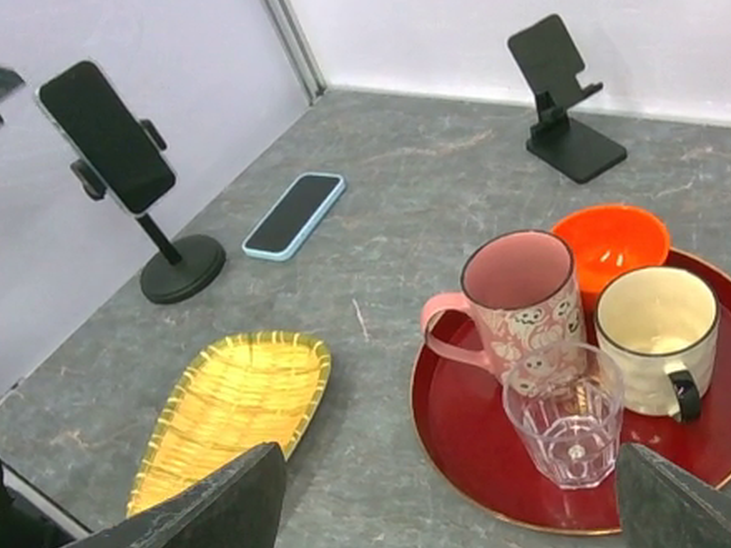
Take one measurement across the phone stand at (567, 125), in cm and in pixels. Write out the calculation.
Actual span ~ 17.5 cm
Opposite edges: (533, 25), (587, 182)
Span in the image = sqrt((587 - 533)**2 + (182 - 25)**2) = 166 px
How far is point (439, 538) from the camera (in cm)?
50.8
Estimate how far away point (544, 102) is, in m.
0.727
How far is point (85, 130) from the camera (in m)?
0.638
